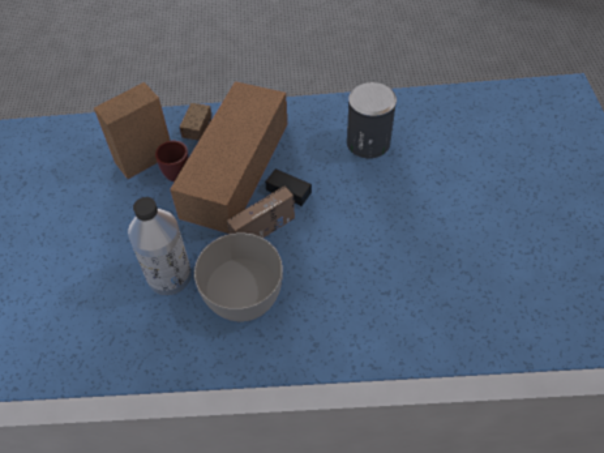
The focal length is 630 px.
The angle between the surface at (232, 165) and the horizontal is 0 degrees.
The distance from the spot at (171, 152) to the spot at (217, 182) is 15.2 cm.
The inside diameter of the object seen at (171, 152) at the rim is 4.8 cm.
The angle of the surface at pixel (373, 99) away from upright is 90 degrees.
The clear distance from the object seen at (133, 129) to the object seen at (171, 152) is 1.2 cm.
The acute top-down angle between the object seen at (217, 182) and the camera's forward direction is 21 degrees.
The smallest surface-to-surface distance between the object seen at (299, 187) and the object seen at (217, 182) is 1.8 cm.
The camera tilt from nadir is 35 degrees.
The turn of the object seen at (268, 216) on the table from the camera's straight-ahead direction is 54 degrees.
